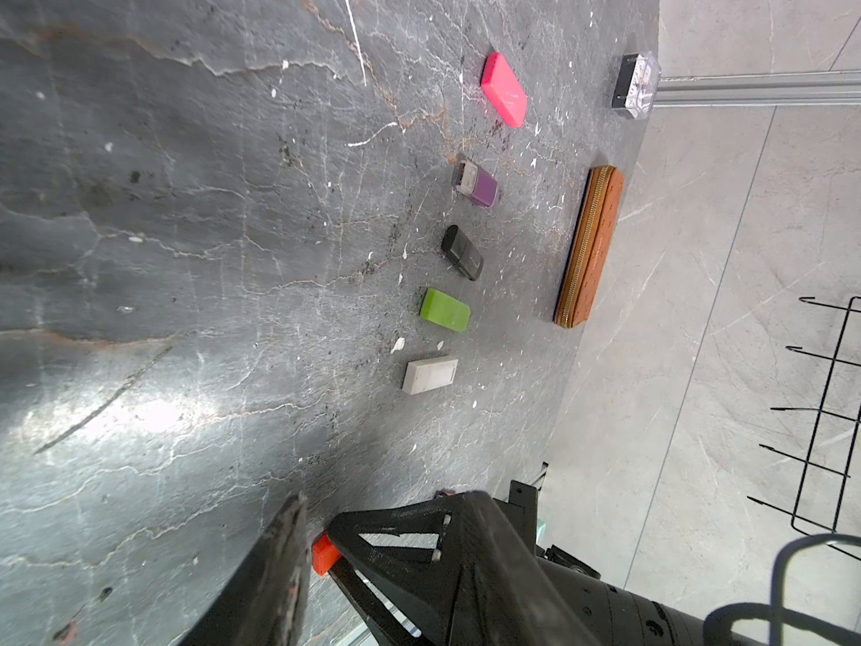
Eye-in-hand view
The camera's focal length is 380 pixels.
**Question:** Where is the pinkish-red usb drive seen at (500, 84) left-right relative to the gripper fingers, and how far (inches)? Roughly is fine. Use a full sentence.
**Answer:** Lining my fingers up with the pinkish-red usb drive seen at (500, 84) takes a sideways move of 3in to the right.

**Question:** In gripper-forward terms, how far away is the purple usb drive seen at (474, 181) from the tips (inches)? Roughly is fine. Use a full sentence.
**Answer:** Measured along the approach axis, the fingertips are short of the purple usb drive seen at (474, 181) by 7in.

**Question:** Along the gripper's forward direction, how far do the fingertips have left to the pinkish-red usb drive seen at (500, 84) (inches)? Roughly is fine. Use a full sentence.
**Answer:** Along the tool axis, the pinkish-red usb drive seen at (500, 84) sits beyond the tool tip by 8in.

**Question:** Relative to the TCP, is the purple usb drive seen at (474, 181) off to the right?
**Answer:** Yes.

